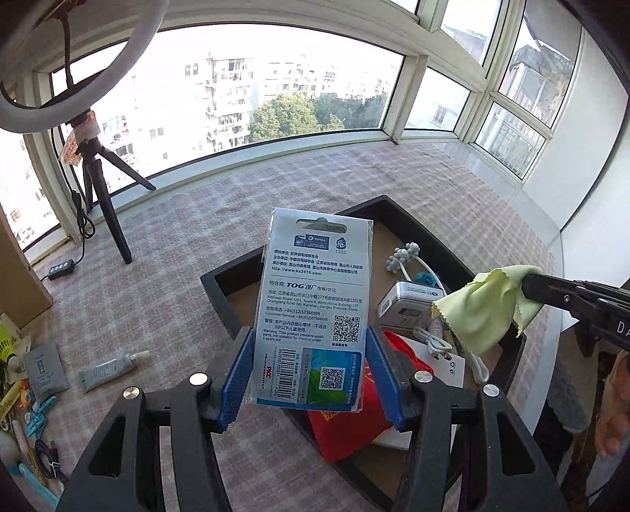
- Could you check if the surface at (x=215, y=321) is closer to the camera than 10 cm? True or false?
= False.
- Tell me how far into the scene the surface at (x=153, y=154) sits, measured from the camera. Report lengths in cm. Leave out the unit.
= 34.5
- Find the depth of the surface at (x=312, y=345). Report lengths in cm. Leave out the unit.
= 11.0
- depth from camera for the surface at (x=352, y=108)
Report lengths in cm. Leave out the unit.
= 55.8
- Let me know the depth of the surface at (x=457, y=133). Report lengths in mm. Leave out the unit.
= 991
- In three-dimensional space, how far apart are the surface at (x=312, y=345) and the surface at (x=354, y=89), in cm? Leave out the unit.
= 65.5
